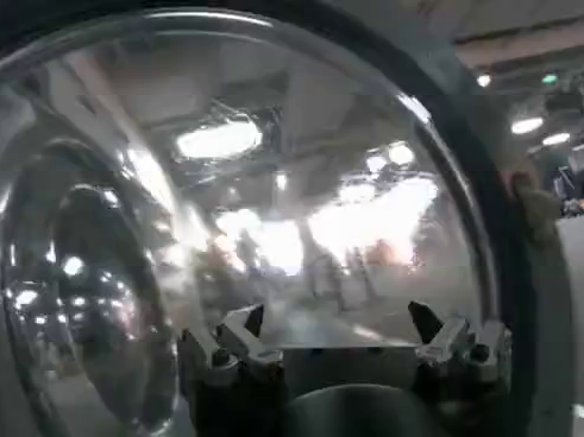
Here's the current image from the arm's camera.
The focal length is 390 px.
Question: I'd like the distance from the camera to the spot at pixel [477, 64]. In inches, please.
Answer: The depth is 247.0 in.

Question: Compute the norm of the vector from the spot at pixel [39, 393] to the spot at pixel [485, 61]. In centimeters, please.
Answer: I'd say 731.1 cm.

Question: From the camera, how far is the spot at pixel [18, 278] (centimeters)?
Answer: I'd estimate 46.0 cm.

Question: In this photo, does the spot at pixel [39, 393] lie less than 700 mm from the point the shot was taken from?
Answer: Yep

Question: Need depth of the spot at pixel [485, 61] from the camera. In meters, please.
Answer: I'd estimate 6.239 m.

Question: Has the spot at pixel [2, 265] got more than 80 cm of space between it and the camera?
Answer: Nope

